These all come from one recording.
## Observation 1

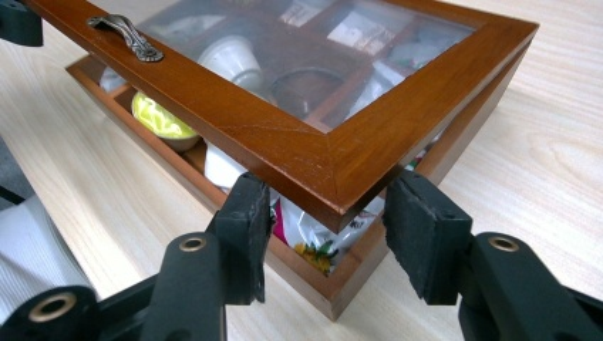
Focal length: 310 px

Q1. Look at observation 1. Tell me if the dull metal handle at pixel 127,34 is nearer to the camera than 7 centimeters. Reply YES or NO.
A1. NO

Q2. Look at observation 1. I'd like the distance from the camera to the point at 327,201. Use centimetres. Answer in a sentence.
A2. Looking through the camera, the point at 327,201 is about 7.6 centimeters away.

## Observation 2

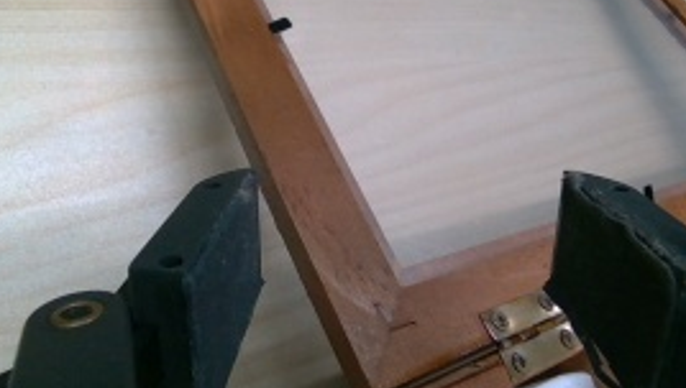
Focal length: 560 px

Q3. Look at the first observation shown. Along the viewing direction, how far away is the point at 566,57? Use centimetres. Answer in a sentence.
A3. From the look of it, the point at 566,57 is 24.7 centimeters from the camera.

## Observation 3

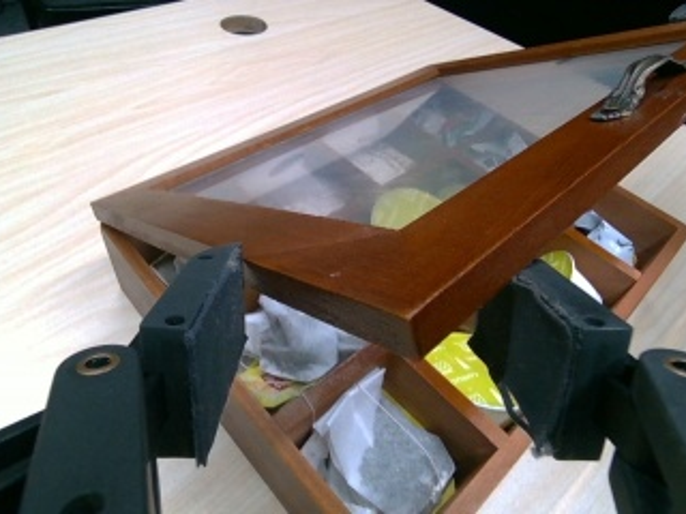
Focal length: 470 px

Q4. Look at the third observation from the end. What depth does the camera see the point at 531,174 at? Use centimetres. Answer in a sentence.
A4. Looking through the camera, the point at 531,174 is about 19.3 centimeters away.

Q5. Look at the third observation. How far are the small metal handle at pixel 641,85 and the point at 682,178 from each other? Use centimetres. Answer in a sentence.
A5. The 3D distance between the small metal handle at pixel 641,85 and the point at 682,178 comes to 31.8 centimeters.

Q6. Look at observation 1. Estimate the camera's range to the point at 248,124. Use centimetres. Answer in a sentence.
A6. From the lens, the point at 248,124 is about 9.4 centimeters away.

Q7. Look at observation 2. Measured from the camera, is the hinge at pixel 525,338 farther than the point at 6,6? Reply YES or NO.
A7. NO

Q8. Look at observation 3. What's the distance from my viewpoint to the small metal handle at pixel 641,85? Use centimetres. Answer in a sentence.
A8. Seen from the camera, the small metal handle at pixel 641,85 lies at a depth of 15.0 centimeters.

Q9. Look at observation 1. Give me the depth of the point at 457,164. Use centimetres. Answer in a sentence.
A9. From the look of it, the point at 457,164 is 20.3 centimeters from the camera.

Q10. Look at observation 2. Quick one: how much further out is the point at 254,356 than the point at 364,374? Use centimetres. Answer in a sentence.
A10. From the viewpoint, the point at 254,356 is farther than the point at 364,374 by approximately 3.9 centimeters.

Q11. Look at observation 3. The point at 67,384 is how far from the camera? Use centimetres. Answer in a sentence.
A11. The camera is separated from the point at 67,384 by 6.1 centimeters.

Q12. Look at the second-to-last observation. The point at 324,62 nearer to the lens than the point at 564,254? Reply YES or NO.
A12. NO

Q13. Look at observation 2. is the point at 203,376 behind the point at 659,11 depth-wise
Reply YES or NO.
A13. NO

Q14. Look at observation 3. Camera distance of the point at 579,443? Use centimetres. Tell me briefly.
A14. The depth of the point at 579,443 is 7.5 centimeters.

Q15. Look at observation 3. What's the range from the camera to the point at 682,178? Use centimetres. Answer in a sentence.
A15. The distance between the lens and the point at 682,178 is 40.3 centimeters.

